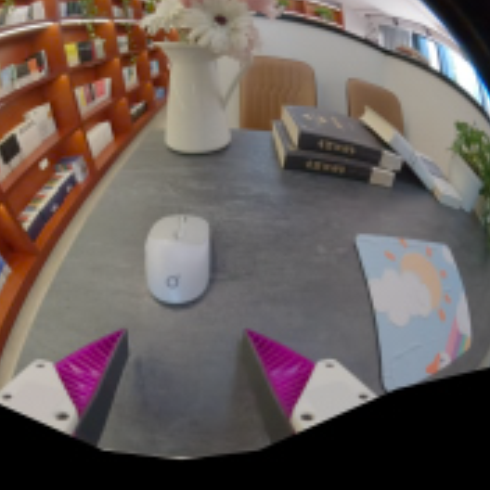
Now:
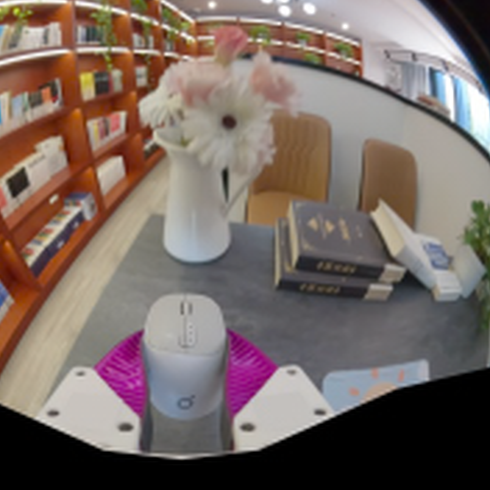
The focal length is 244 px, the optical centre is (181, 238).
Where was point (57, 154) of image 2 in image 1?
[45, 120]
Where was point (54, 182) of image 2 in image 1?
[44, 145]
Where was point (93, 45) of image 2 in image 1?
[76, 17]
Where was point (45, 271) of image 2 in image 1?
[42, 235]
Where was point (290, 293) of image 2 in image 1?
[298, 172]
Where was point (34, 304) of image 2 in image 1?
[32, 269]
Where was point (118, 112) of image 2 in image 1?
[102, 79]
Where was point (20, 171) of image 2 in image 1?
[11, 138]
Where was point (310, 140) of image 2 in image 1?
[295, 83]
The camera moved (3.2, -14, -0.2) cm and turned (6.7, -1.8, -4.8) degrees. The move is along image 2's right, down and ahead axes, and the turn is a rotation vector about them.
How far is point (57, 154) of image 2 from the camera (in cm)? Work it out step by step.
Same point in image 1: (45, 120)
Lens distortion: too large to triangulate
Estimated depth ≈ 143.3 cm
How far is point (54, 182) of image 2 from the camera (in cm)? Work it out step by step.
Same point in image 1: (44, 145)
Lens distortion: too large to triangulate
Estimated depth ≈ 136.6 cm
